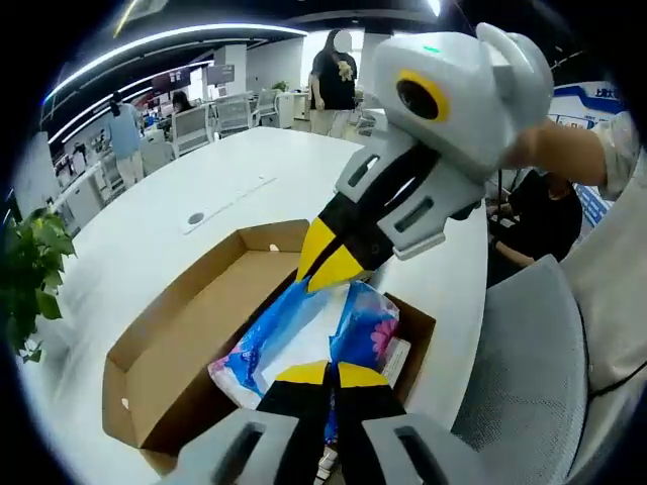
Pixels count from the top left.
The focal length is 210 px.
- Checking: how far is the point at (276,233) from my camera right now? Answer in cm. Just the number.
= 26.9
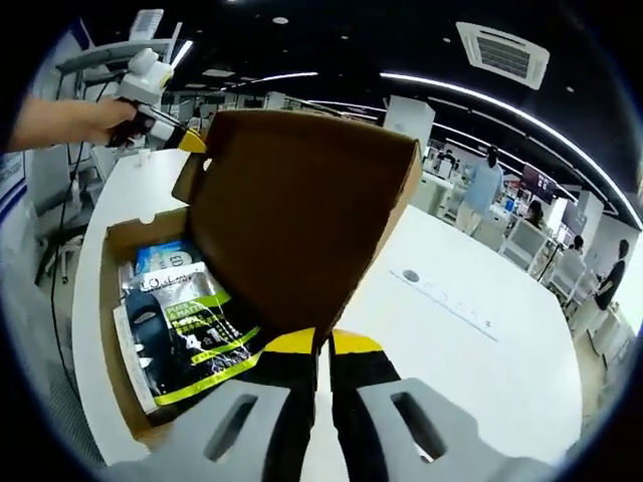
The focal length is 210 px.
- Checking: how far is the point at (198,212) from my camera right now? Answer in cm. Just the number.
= 27.2
